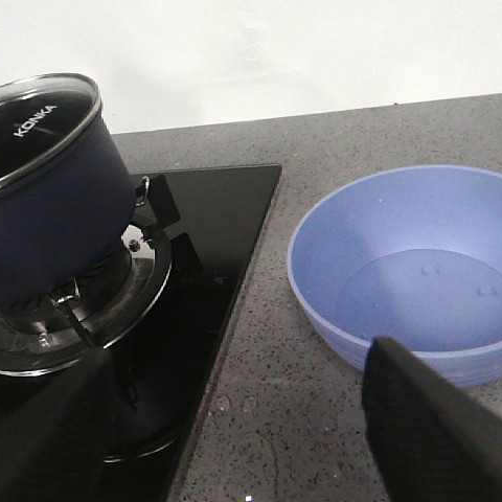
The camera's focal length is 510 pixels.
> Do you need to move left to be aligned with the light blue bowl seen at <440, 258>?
Nope
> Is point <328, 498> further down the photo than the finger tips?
Yep
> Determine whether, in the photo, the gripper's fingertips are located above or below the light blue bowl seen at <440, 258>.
Below
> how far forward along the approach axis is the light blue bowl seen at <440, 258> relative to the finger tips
8.4 in
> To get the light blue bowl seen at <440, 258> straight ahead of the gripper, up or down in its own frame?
Down
